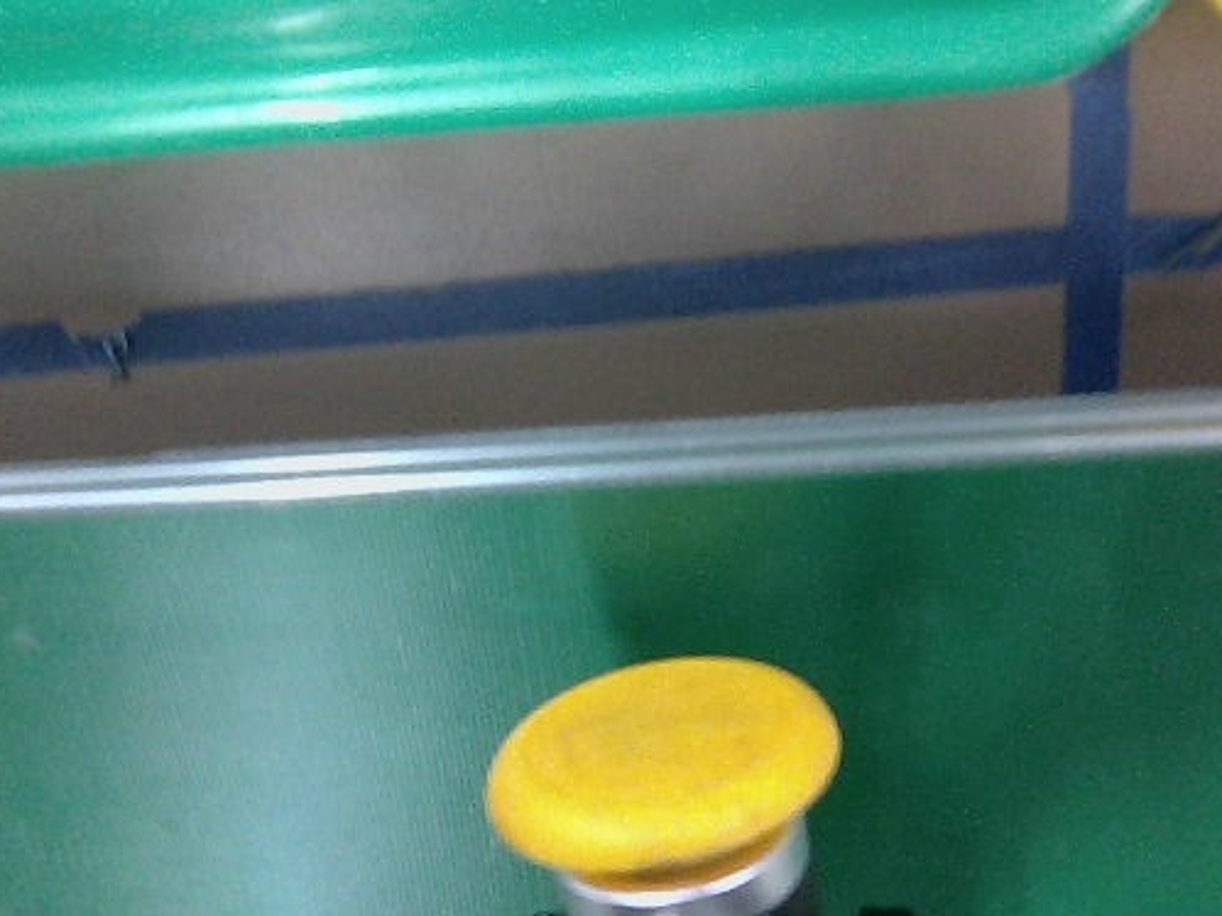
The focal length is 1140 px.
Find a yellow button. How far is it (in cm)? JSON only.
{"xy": [662, 775], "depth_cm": 12.4}
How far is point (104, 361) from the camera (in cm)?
22.9
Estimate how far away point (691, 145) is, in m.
0.210
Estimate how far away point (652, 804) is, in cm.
12.1
